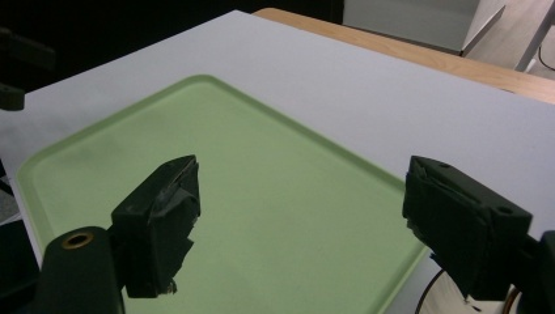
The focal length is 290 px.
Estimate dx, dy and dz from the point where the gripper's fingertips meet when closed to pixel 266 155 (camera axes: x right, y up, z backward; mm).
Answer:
(-20, 8, -201)

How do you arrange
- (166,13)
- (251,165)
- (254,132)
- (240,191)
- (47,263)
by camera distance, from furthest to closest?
1. (166,13)
2. (254,132)
3. (251,165)
4. (240,191)
5. (47,263)

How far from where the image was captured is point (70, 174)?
322 mm

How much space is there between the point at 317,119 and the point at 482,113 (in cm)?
19.3

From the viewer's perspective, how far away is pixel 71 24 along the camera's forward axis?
74.1 centimetres

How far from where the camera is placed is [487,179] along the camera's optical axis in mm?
268

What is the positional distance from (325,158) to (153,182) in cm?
23.8

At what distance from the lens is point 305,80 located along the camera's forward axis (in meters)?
0.42

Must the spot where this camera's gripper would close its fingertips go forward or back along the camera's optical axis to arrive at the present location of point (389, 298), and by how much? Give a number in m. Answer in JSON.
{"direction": "forward", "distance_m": 0.083}

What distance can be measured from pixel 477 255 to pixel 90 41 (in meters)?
0.98

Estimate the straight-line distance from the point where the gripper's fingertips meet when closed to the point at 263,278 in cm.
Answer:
14.2

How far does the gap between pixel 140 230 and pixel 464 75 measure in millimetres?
496

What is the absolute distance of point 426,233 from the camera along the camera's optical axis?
85 millimetres

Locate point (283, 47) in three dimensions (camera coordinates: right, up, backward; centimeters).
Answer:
(1.1, 18.9, -49.3)

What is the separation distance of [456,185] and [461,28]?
179.4 centimetres

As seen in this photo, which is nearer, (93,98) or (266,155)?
(266,155)

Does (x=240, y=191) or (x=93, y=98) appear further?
(x=93, y=98)

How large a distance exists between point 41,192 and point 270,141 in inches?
10.06

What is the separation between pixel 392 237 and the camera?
0.23m

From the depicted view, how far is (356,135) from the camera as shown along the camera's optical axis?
1.072 ft

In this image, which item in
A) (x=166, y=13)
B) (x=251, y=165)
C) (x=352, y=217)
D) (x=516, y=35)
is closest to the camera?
(x=352, y=217)

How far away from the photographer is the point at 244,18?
1.957 ft

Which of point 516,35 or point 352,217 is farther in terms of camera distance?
point 516,35

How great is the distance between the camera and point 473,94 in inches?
14.07

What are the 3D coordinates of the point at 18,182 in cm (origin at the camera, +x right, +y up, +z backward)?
(-28.3, -2.8, -31.0)

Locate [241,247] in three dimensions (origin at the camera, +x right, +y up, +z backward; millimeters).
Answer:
(-30, -78, -242)

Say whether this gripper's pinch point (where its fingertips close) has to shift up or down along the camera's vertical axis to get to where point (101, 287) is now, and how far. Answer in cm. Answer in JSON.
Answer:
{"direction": "down", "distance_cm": 1.7}
